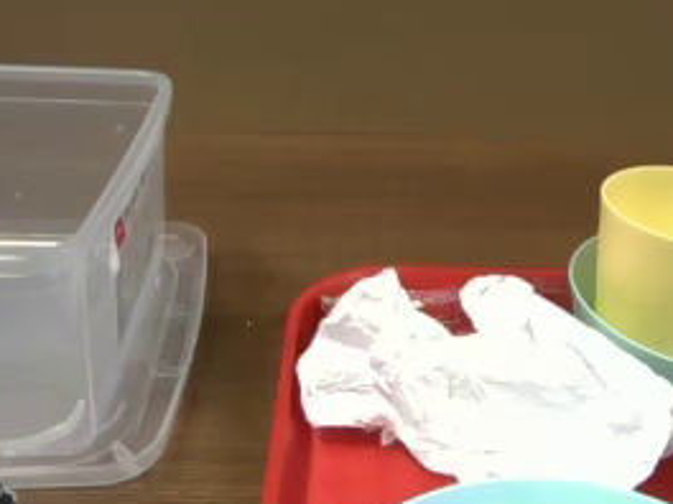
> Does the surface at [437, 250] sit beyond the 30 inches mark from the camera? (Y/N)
N
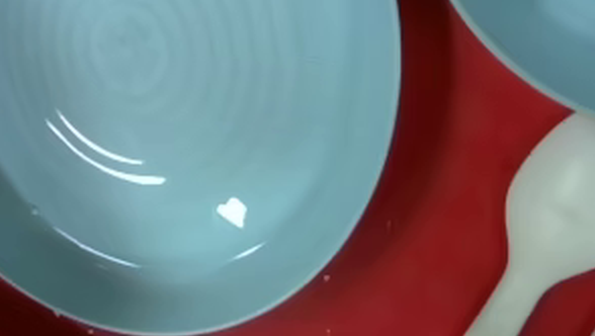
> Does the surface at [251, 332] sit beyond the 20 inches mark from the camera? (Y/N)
N
